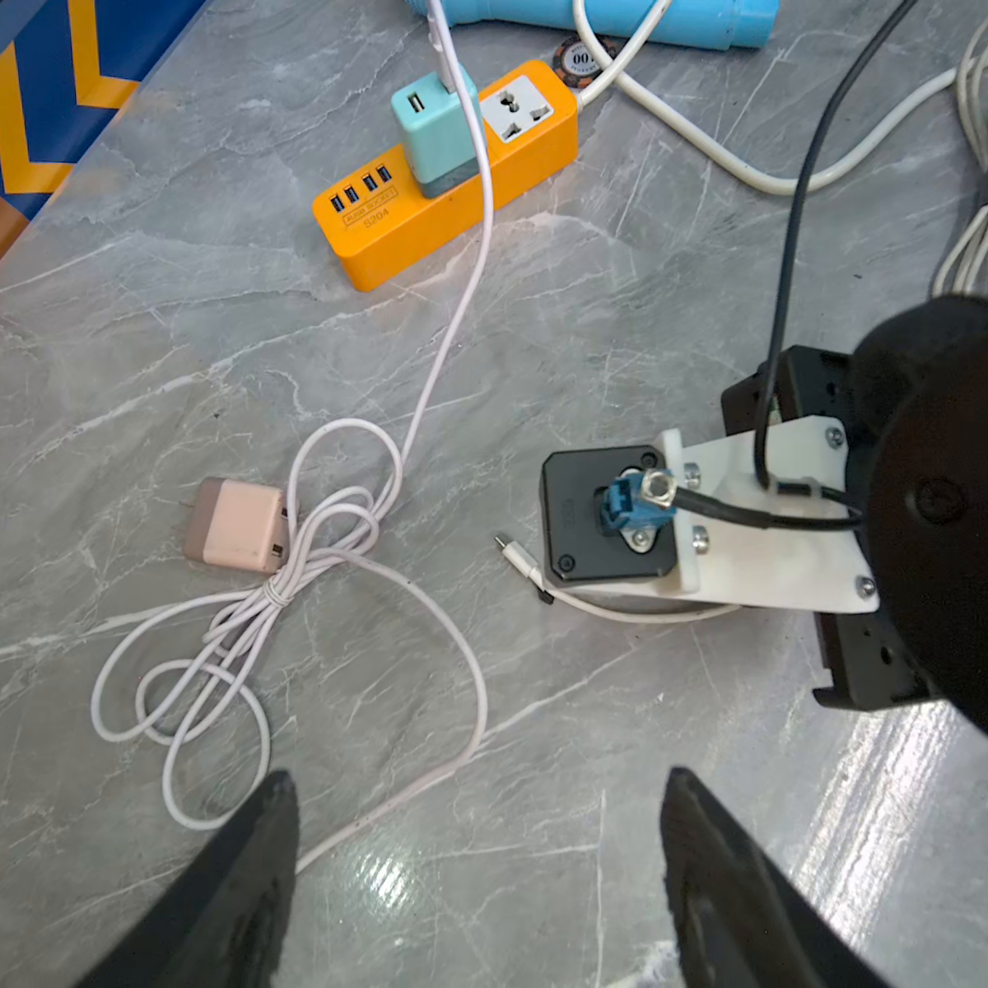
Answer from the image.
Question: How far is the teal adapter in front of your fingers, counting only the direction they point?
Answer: Roughly 258 mm.

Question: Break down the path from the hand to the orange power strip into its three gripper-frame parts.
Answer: Left 60 mm, up 75 mm and forward 280 mm.

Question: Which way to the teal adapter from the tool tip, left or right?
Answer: Left.

